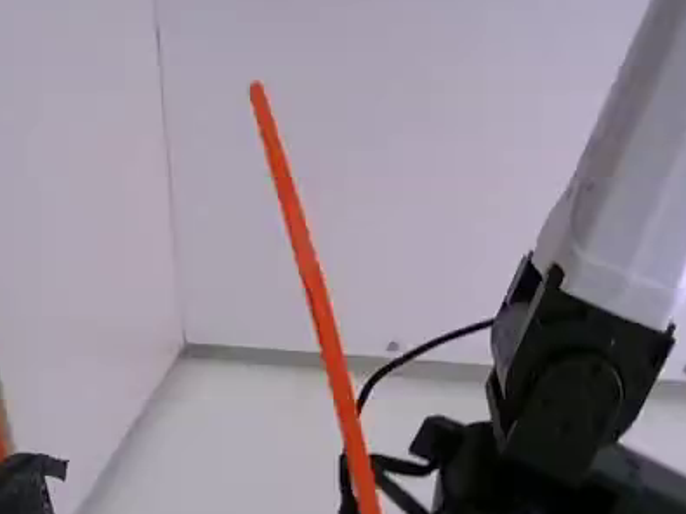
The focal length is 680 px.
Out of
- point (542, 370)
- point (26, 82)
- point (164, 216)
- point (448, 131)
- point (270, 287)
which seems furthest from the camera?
point (270, 287)

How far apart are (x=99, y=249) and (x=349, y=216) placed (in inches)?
12.34

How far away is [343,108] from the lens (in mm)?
823

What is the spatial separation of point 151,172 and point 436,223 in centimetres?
35.7

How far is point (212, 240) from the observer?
0.922m

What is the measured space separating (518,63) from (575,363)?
1.908ft

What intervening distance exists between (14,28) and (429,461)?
454mm

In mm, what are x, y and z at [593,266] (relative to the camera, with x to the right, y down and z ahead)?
(98, 4, 263)

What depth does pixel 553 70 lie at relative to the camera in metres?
0.771

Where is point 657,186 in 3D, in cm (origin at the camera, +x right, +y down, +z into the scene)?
(12.1, -2.7, 25.4)

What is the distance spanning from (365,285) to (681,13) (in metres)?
0.699

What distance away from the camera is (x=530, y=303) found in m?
0.304

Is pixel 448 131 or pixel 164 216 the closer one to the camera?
pixel 448 131

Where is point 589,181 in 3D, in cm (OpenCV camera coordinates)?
(10.1, -3.1, 27.4)

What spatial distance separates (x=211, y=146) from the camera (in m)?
0.865

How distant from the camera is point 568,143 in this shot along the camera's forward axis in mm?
805

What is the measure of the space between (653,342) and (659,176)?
66mm

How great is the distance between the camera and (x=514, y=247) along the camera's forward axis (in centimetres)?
87.4

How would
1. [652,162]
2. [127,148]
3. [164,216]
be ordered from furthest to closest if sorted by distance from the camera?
[164,216] > [127,148] > [652,162]

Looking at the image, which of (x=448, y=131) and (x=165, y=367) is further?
(x=165, y=367)

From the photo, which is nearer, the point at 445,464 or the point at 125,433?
the point at 445,464

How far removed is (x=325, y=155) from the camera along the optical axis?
85.1 centimetres

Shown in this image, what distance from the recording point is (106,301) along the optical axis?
74.1 cm
